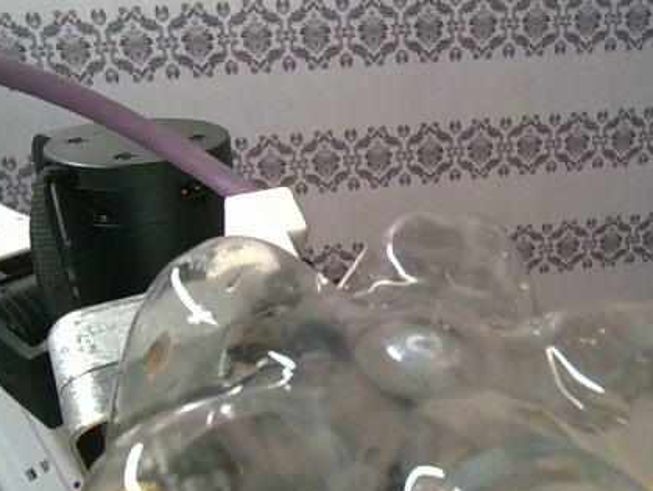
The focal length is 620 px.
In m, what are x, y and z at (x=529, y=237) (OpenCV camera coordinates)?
(0.253, -0.010, 0.749)

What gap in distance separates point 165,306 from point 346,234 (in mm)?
614

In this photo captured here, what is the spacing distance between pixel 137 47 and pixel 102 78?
1.90 inches

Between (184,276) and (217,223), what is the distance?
0.265 ft

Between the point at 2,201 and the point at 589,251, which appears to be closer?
the point at 2,201

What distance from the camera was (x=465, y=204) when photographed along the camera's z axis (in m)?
0.72

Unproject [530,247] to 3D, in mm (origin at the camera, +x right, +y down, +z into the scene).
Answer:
(257, 2, 754)

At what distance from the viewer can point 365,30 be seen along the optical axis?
25.42 inches

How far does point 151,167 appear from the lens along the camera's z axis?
0.18 meters

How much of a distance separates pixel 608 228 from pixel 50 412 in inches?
27.36

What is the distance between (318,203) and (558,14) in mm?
333

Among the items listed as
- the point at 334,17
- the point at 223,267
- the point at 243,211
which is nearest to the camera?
the point at 223,267

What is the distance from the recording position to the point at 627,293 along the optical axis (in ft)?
2.60

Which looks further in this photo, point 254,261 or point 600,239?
point 600,239

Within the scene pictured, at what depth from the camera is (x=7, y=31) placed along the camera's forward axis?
62.1cm

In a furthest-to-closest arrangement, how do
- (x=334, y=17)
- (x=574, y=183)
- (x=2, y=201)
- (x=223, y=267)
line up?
(x=574, y=183) → (x=2, y=201) → (x=334, y=17) → (x=223, y=267)

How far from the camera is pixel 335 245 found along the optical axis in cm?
72.9

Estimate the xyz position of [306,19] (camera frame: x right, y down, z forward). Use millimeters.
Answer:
(-19, -228, 638)

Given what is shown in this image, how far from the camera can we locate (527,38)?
661 millimetres

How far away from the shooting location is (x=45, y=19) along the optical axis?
620 mm

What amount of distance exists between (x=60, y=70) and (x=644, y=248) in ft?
2.34

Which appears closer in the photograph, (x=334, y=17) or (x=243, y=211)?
(x=243, y=211)

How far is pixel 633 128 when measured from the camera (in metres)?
0.71
